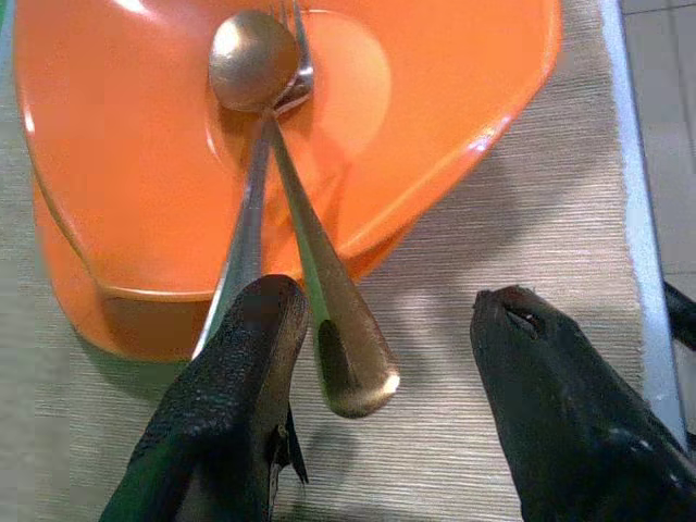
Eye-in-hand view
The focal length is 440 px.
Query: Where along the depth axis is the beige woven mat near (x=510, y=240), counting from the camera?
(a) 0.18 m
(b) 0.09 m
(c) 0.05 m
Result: a
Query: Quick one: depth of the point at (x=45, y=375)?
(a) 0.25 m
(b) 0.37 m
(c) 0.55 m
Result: a
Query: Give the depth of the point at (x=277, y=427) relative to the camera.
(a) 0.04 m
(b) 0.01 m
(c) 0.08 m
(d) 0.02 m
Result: c
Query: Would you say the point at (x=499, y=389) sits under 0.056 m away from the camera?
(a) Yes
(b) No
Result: b
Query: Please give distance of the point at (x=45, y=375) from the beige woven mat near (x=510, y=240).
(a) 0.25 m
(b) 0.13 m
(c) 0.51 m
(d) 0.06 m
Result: a
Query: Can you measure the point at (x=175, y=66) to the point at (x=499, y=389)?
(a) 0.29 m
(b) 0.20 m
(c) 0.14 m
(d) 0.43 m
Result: b
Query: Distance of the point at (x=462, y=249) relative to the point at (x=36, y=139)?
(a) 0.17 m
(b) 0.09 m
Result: a
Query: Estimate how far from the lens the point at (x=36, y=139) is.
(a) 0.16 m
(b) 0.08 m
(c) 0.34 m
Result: a
